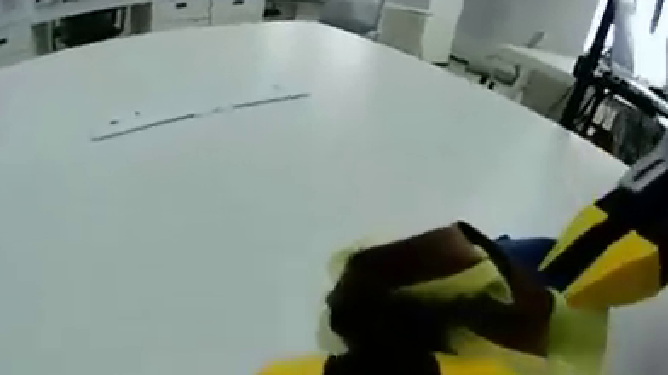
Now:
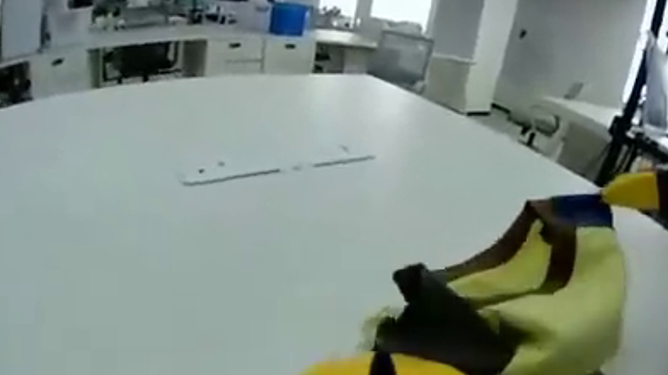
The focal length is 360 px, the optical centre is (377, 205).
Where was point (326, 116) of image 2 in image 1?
[264, 61]
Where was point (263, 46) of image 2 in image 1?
[210, 4]
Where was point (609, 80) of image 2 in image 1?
[570, 31]
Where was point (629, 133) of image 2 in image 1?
[596, 72]
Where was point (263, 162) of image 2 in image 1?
[187, 110]
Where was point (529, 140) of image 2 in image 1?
[488, 87]
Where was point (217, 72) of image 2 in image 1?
[160, 30]
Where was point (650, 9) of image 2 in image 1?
out of view
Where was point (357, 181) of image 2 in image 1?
[290, 122]
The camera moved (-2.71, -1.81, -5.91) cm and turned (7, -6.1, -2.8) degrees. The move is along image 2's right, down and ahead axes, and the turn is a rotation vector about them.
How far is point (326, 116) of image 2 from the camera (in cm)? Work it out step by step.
Match in image 1: (264, 61)
Lens distortion: too large to triangulate
Depth ≈ 71.8 cm
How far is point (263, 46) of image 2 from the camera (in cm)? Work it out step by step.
Match in image 1: (210, 4)
Lens distortion: too large to triangulate
Depth ≈ 215.5 cm
